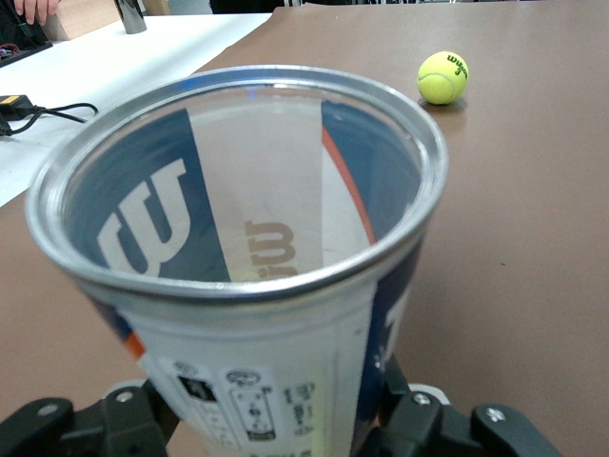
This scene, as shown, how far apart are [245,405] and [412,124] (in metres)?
0.090

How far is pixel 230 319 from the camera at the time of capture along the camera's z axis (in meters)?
0.068

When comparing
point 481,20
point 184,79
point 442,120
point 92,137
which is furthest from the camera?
point 481,20

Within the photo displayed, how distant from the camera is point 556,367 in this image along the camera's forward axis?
245 millimetres

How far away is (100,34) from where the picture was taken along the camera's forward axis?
121.0 centimetres

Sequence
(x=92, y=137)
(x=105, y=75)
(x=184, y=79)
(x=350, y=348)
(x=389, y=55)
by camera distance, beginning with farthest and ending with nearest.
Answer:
(x=105, y=75)
(x=389, y=55)
(x=184, y=79)
(x=92, y=137)
(x=350, y=348)

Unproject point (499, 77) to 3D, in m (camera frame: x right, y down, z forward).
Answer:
(0.307, -0.249, 0.587)

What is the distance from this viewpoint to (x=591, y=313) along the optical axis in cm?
27.1

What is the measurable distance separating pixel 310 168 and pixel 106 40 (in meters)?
1.308

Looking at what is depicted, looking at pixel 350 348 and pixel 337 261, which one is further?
pixel 337 261

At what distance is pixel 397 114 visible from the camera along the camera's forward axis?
0.116 metres

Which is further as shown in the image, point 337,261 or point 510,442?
point 337,261

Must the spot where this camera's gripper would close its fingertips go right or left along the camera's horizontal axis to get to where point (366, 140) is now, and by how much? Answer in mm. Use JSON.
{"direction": "right", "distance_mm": 31}

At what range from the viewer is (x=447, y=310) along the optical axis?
285 millimetres

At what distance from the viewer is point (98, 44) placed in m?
1.113

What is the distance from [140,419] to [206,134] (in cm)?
9.9

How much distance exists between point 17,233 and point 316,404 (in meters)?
0.459

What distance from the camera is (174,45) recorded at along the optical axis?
3.295ft

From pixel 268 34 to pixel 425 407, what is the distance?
3.170 feet

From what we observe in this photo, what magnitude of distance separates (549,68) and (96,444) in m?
0.744

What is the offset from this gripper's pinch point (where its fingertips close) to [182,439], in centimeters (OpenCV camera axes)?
(-7.1, 7.2, 7.3)

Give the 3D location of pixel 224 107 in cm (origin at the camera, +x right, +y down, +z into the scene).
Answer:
(-3.2, -4.8, 14.1)

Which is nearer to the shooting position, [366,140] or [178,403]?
[178,403]

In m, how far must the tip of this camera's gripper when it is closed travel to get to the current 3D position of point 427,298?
0.170

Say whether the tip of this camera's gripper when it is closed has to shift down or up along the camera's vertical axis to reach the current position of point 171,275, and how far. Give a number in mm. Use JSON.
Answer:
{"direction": "up", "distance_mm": 45}

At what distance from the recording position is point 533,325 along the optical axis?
269mm

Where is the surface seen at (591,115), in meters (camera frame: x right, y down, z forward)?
(0.367, -0.151, 0.473)
